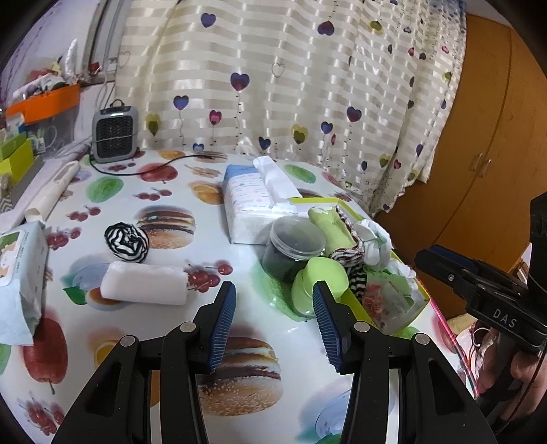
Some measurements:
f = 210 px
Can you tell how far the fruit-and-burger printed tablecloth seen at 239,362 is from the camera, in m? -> Approx. 0.176 m
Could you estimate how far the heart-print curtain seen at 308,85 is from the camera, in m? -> Approx. 0.581 m
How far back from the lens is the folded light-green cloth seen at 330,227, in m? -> Approx. 0.284 m
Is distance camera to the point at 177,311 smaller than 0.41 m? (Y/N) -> Y
